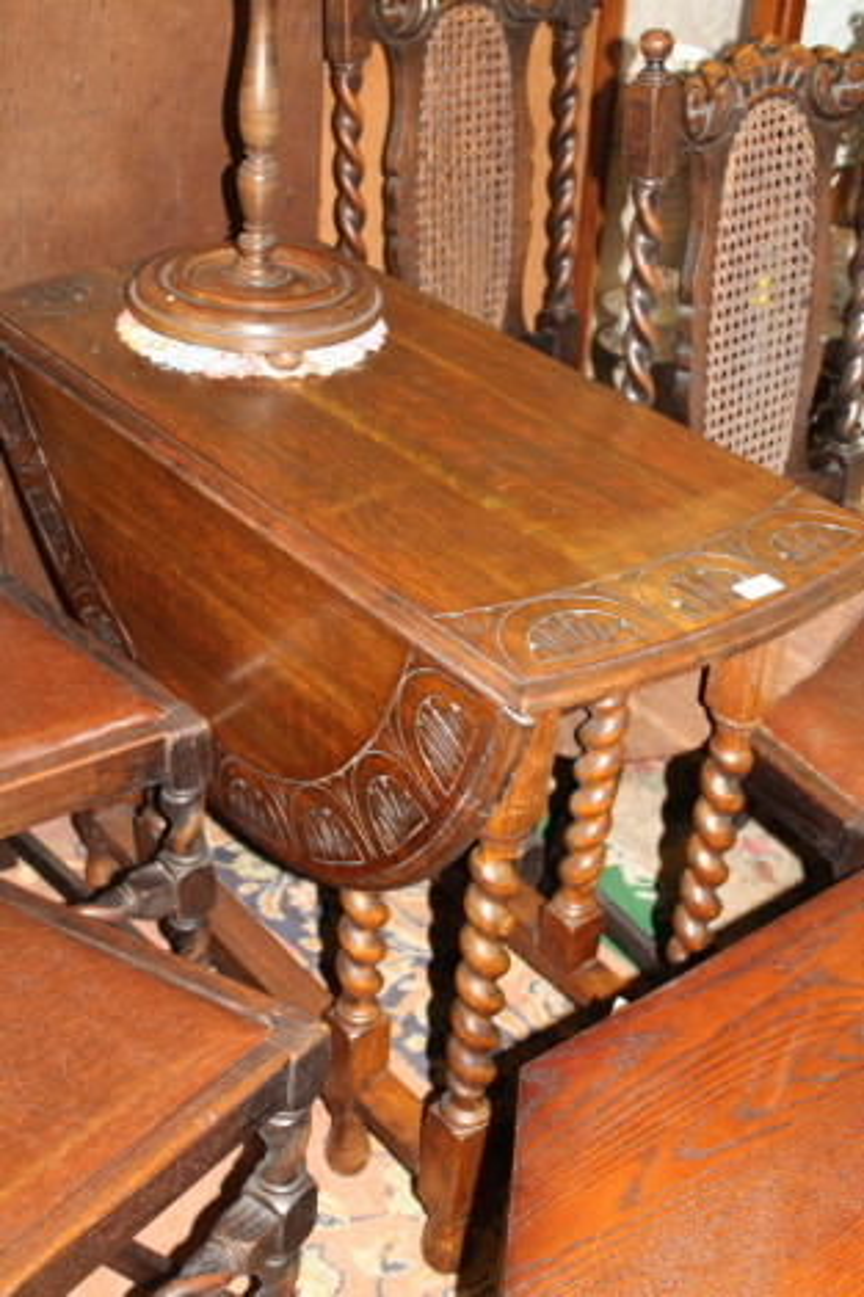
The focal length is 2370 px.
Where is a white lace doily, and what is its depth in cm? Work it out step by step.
Position in the image: (244, 360)
Opposite edges: (128, 346), (376, 349)
Size in pixels = sqrt((376 - 128)^2 + (349 - 346)^2) = 248 px
Actual size ≈ 31.0 cm
Distance from the camera = focal length * actual size / size in pixels = 2370 * 31.0 / 248 = 296.2 cm
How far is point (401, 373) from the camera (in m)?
3.008
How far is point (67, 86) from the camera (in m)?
3.170
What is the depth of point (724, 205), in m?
3.250
